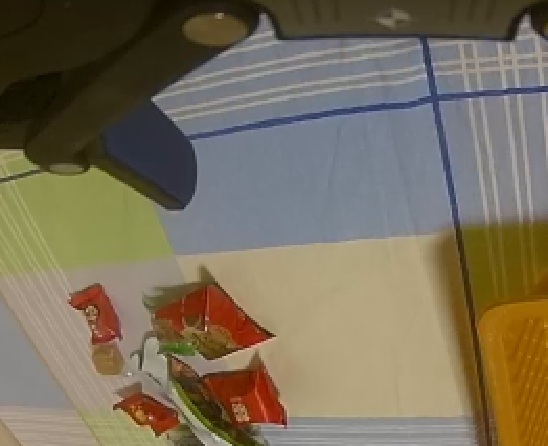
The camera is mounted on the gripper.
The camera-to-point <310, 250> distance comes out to 0.358 m.
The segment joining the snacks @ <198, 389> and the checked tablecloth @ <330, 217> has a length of 0.172 m.
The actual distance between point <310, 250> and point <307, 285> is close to 0.026 m.
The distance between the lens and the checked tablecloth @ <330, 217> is 0.343 m.
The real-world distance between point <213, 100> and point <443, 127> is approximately 0.121 m.
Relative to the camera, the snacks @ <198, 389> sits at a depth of 0.430 m.
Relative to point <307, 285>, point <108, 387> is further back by 0.112 m.
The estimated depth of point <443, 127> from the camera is 0.297 m.
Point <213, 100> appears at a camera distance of 0.326 m.
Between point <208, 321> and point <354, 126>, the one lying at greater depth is point <208, 321>.
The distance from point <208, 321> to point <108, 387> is 0.168 m.
